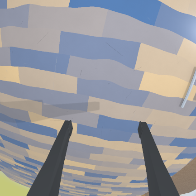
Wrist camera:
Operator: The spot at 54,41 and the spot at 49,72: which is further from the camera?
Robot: spot at 49,72
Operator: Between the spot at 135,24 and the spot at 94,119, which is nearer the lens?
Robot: spot at 135,24
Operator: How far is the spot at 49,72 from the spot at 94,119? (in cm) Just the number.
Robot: 11.2
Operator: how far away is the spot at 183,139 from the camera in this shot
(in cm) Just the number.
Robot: 25.1
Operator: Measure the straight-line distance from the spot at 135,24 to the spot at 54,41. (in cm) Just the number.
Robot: 10.8
